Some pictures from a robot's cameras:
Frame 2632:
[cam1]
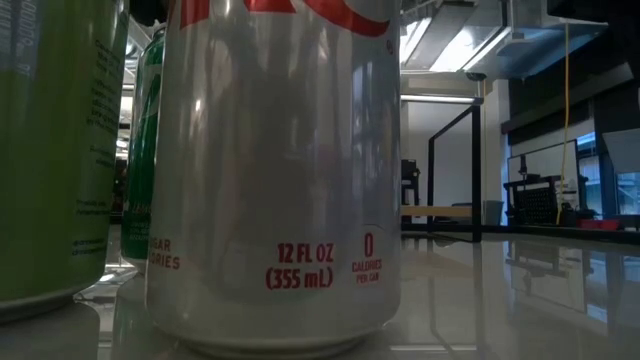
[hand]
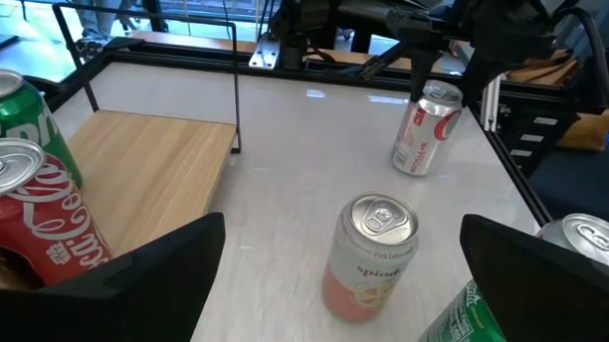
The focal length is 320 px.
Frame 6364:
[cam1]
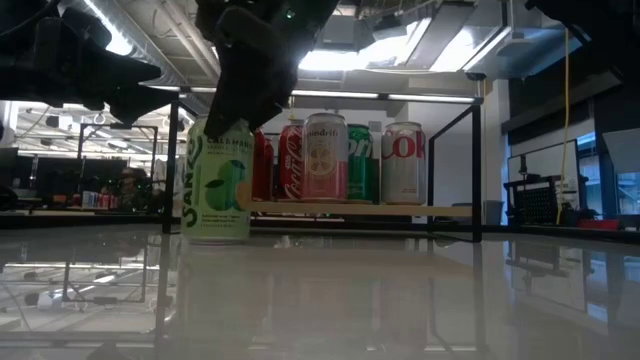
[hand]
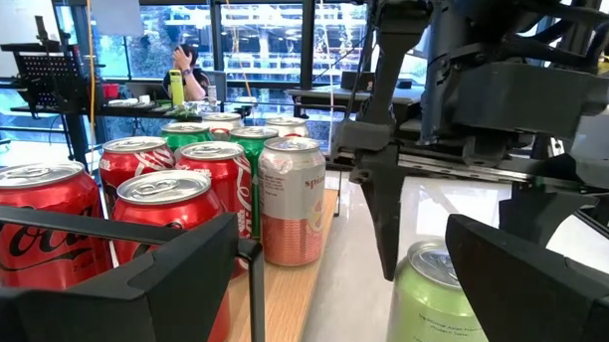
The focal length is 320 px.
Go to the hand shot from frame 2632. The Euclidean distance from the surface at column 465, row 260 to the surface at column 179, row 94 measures 50.3 centimeters.
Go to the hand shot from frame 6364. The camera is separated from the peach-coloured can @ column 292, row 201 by 30.7 centimeters.
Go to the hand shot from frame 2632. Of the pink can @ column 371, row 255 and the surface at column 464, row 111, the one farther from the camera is the surface at column 464, row 111.
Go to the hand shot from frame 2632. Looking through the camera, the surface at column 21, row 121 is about 24.9 centimeters away.
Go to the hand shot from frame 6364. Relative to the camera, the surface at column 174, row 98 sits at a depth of 248.2 centimeters.
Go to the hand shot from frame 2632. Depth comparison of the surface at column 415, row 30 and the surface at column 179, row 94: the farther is the surface at column 179, row 94.
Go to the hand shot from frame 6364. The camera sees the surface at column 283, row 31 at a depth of 303.2 centimeters.
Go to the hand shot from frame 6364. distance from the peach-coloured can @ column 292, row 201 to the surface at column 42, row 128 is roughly 391.0 centimeters
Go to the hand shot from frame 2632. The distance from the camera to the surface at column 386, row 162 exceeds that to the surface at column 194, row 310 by 39.3 centimeters.
